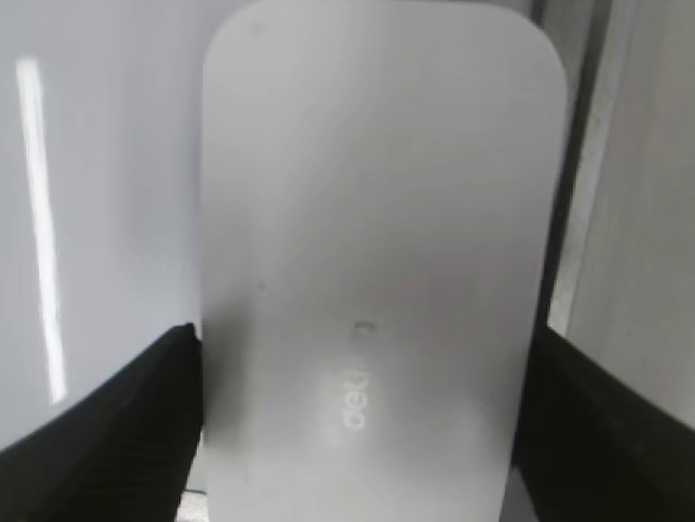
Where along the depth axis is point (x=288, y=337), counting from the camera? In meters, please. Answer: 0.109
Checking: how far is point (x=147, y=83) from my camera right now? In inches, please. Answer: 5.3
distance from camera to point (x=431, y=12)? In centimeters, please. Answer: 9.4
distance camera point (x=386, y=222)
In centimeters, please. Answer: 10.2
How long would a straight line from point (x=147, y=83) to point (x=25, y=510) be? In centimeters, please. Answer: 10.0
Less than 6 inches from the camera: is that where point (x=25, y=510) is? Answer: Yes.
